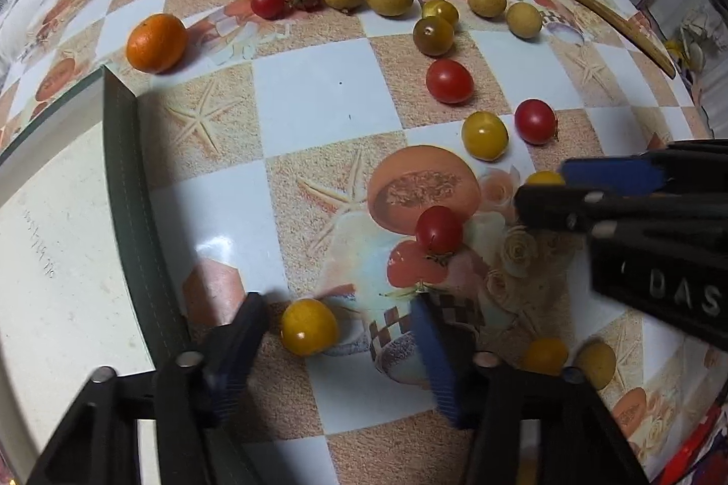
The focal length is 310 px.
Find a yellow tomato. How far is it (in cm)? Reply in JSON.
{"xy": [310, 330], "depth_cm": 10.6}
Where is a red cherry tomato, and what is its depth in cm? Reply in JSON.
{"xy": [535, 118], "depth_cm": 12.3}
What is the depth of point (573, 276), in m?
0.123
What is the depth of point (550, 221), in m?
0.103
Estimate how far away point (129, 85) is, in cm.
15.3
